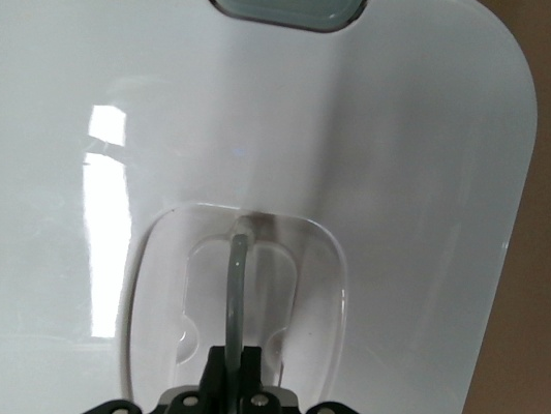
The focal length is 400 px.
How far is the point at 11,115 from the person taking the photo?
227 mm

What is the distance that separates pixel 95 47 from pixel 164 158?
72 millimetres

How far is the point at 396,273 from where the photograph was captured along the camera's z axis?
0.257m

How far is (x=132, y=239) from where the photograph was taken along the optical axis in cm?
24.4

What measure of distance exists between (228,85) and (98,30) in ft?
0.256

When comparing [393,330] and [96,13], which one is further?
[393,330]

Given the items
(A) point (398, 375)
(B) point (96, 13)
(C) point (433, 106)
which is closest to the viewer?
(B) point (96, 13)

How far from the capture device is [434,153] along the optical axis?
24.9cm

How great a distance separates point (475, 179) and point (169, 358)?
0.732ft

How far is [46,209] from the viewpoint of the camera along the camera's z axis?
9.38 inches

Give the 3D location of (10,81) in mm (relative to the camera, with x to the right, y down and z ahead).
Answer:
(-150, -71, 222)

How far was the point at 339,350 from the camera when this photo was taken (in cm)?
26.0

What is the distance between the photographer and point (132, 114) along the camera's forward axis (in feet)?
0.763

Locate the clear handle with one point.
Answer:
(236, 277)

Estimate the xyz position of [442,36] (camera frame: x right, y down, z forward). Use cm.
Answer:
(9.6, -9.8, 23.6)

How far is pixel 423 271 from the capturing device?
25.8 cm

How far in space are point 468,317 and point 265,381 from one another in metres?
0.143
